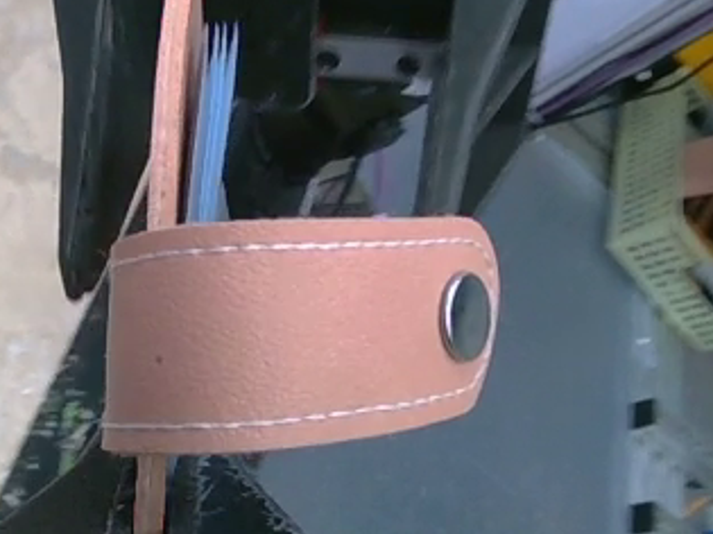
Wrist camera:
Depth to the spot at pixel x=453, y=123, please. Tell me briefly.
The spot at pixel x=453, y=123 sits 165 millimeters from the camera.
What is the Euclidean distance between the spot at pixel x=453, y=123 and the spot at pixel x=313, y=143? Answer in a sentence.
The real-world distance between the spot at pixel x=453, y=123 and the spot at pixel x=313, y=143 is approximately 363 millimeters.
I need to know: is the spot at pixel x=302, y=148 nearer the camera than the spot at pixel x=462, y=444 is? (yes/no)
yes
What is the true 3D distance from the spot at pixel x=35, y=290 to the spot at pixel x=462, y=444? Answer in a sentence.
The estimated distance from the spot at pixel x=462, y=444 to the spot at pixel x=35, y=290 is 375 millimeters.
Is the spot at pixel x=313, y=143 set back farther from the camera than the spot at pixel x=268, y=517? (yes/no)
yes
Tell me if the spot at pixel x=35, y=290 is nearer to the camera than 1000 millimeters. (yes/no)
yes
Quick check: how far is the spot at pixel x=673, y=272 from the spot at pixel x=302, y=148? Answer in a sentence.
Between the spot at pixel x=673, y=272 and the spot at pixel x=302, y=148, the distance is 621 millimeters.
